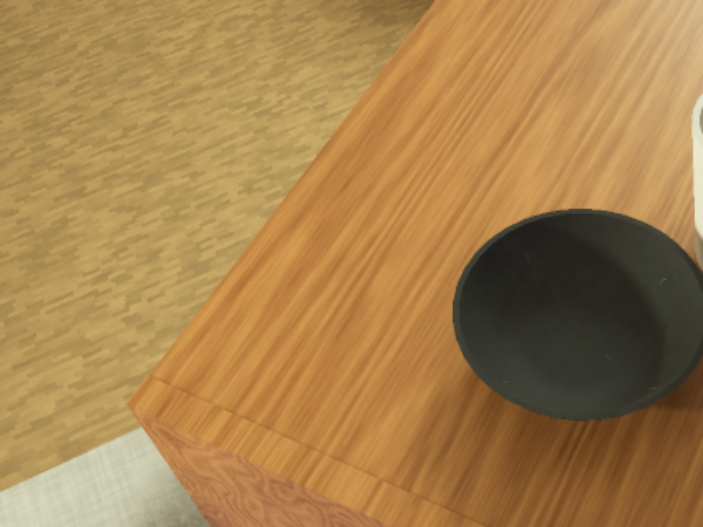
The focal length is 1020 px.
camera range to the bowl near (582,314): 0.474 m
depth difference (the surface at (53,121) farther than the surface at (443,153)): 2.050 m
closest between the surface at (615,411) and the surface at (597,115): The surface at (615,411)
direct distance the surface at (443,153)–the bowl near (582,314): 0.132 m
